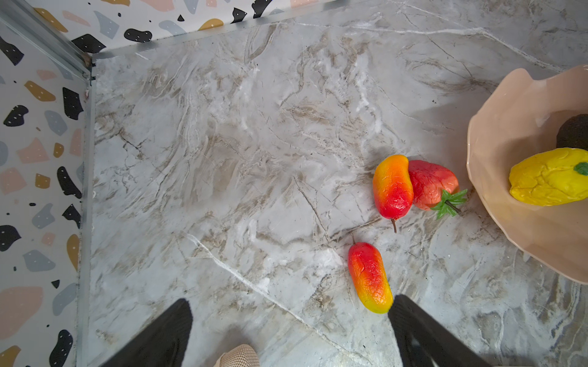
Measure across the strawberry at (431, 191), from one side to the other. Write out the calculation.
Actual size ≈ 5.6 cm
Edge pixels: (422, 208), (445, 168)
Apparent size = sqrt((445 - 422)^2 + (208 - 168)^2) = 46 px
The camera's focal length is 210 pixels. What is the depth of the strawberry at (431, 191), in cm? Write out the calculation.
Depth = focal length * actual size / apparent size = 210 * 5.6 / 46 = 25.6 cm
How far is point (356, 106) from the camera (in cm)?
33.1
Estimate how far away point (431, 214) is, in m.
0.288
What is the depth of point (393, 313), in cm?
9.3
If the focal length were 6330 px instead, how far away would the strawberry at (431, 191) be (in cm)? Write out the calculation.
Depth = focal length * actual size / apparent size = 6330 * 5.6 / 46 = 770.6 cm
